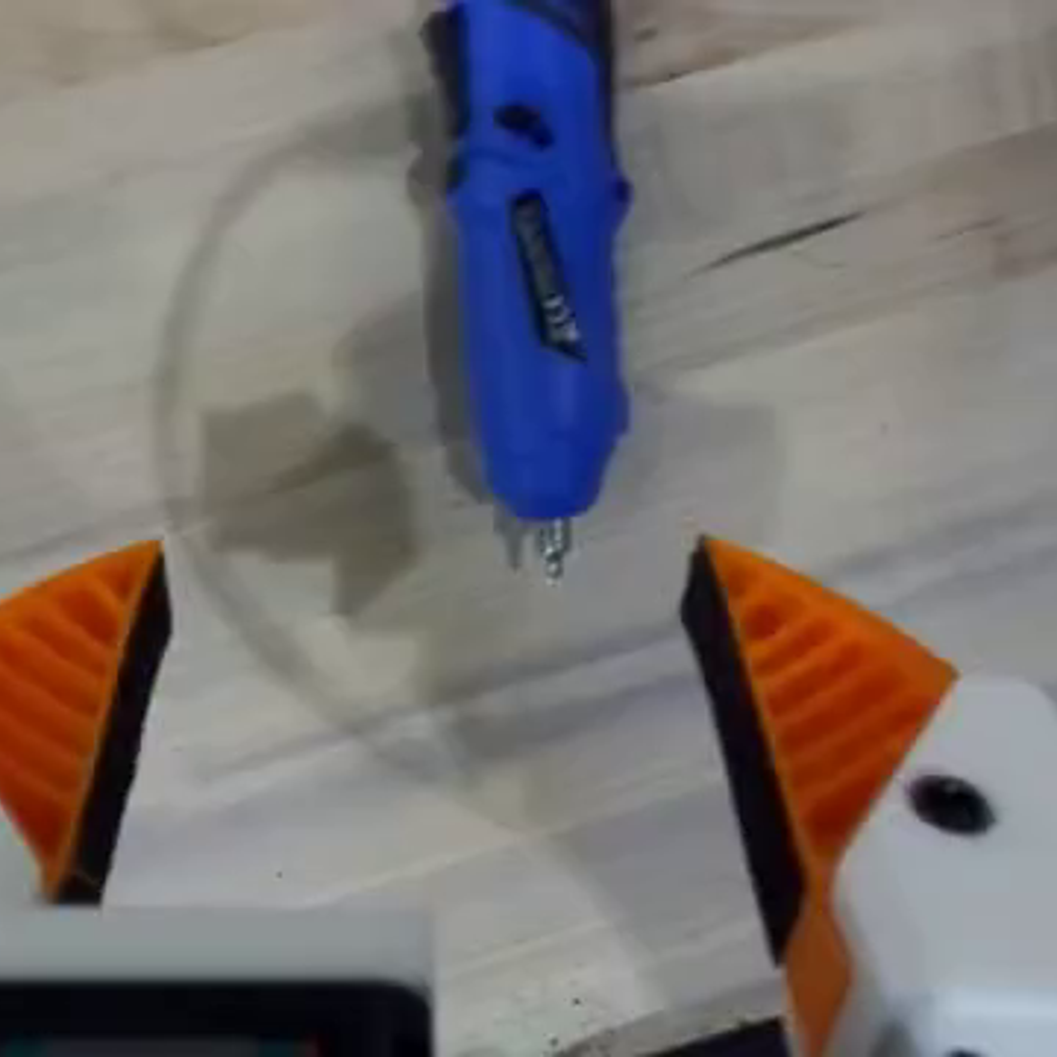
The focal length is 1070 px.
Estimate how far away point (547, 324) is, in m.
0.309
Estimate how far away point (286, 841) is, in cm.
37.9
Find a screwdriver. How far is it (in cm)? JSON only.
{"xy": [521, 48], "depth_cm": 30.2}
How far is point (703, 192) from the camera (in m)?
0.349
